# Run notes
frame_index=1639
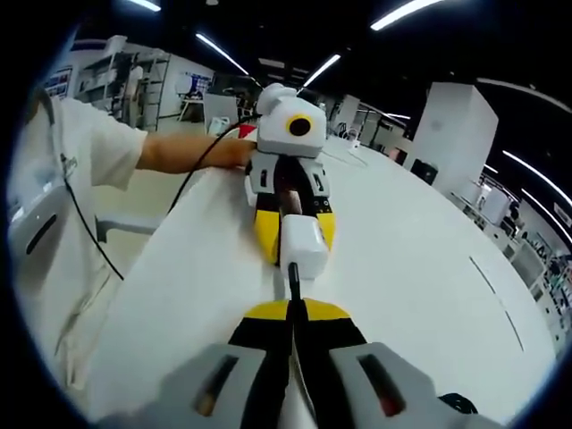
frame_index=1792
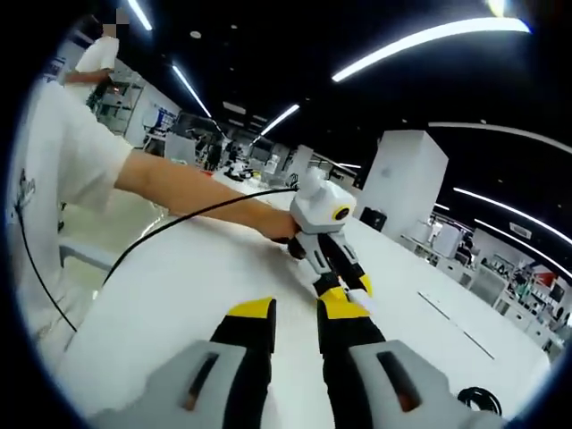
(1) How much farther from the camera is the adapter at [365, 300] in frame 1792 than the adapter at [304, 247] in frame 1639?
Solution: 65 mm
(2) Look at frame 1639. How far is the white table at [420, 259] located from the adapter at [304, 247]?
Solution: roughly 211 mm
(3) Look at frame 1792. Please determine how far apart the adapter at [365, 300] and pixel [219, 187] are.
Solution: roughly 283 mm
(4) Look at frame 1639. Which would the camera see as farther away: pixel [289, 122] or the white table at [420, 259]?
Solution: the white table at [420, 259]
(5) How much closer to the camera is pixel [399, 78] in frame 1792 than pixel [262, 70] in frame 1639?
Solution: 2750 mm
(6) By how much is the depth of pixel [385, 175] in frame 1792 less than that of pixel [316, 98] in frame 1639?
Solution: 1930 mm
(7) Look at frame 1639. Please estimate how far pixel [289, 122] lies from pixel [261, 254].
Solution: roughly 146 mm
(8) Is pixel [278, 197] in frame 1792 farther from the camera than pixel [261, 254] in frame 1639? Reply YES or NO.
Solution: YES
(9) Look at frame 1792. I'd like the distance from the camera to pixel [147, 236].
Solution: roughly 194 mm
